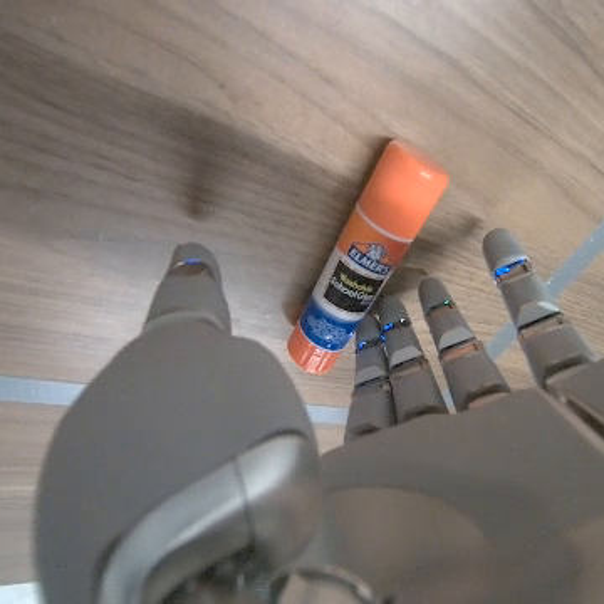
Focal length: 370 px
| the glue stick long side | 10 cm. |
